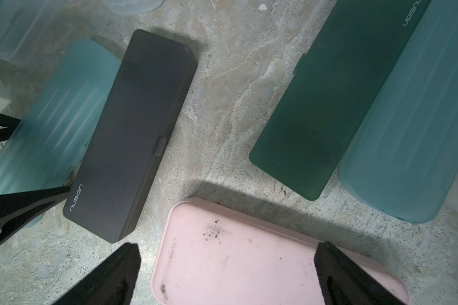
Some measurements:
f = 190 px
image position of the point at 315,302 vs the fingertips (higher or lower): Lower
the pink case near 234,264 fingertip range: 3 inches
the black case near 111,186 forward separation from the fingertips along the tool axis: 3 inches
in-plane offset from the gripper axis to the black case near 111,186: Left: 4 inches, then down: 1 inch
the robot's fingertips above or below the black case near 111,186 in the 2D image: Below
